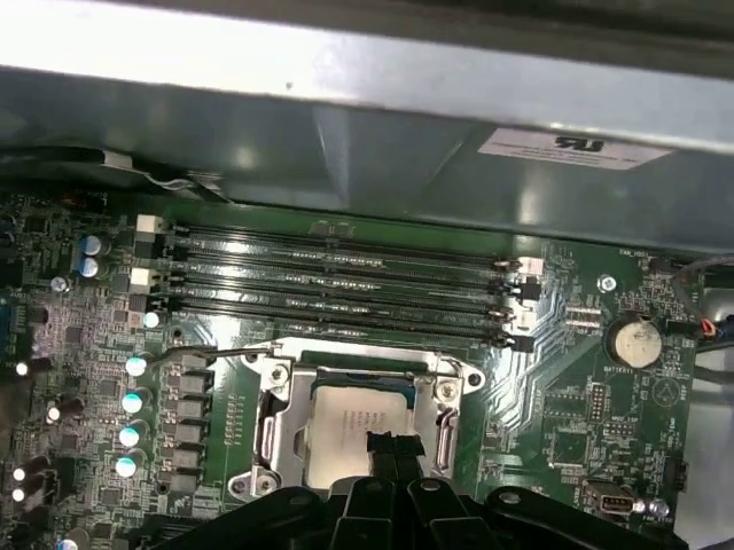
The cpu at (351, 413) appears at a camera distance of 7.3 inches.
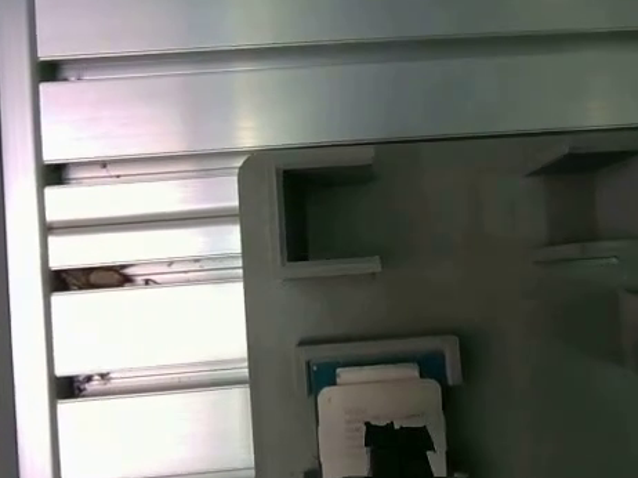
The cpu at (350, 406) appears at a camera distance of 7.3 inches.
